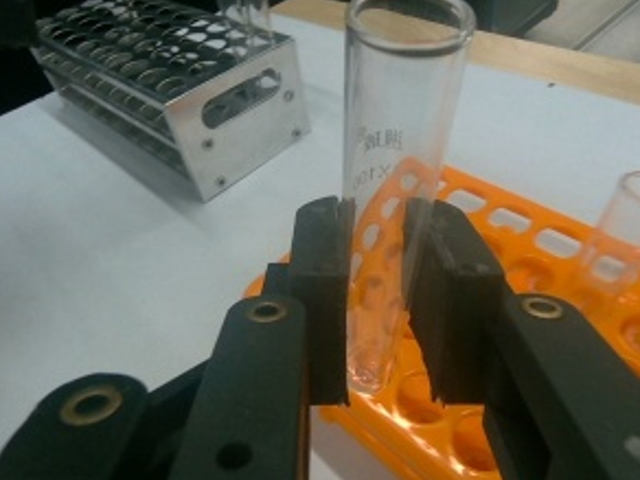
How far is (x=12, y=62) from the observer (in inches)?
19.83

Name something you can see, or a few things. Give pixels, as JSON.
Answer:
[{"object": "clear glass test tube", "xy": [393, 187]}]

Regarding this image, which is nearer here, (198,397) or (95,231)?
(198,397)

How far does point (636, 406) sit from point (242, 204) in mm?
282

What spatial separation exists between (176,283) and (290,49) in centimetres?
16.9

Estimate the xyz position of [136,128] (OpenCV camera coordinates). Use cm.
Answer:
(-13.0, -8.0, 34.6)

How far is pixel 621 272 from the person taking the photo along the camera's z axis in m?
0.128

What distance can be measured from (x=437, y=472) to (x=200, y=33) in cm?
31.7

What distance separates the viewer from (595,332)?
2.61 inches

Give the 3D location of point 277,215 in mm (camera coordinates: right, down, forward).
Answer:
(-27, -15, 305)

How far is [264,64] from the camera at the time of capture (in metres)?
0.308

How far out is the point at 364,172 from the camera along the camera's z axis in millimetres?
72

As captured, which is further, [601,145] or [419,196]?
[601,145]

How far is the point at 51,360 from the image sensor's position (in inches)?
9.94

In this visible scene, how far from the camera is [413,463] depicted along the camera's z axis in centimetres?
14.6

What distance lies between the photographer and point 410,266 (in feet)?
0.283

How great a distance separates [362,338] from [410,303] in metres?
0.012
